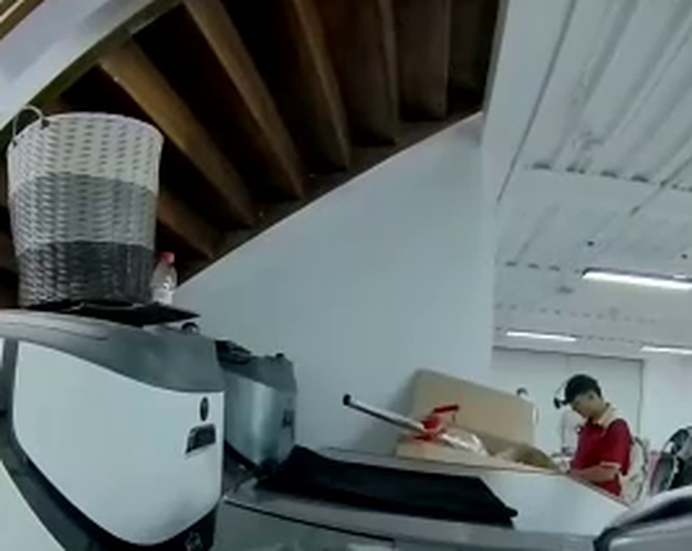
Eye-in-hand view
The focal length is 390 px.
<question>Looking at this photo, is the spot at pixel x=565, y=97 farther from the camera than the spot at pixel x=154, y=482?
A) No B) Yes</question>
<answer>B</answer>
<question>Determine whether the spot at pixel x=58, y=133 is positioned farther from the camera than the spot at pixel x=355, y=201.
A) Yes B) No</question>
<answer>B</answer>
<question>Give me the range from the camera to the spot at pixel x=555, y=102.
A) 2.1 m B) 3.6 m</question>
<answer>A</answer>
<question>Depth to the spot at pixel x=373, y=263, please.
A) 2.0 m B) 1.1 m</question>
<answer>A</answer>
